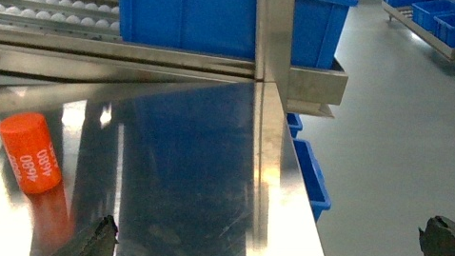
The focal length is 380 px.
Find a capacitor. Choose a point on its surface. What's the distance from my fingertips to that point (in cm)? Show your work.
Where the fingertips would meet: at (265, 227), depth ~ 10.1 cm
Capacitor: at (30, 152), depth ~ 41.1 cm
Ahead = object depth - fingertip depth = 41.1 - 10.1 = 31.0 cm
Right of the fingertips ~ -22.7 cm
Down from the fingertips ~ -1.0 cm
Distance = sqrt(ahead**2 + right**2 + down**2) = sqrt(31.0**2 + (-22.7)**2 + (-1.0)**2) = 38.4 cm
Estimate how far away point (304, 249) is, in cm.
36.9
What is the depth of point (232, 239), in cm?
37.9
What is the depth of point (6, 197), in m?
0.43
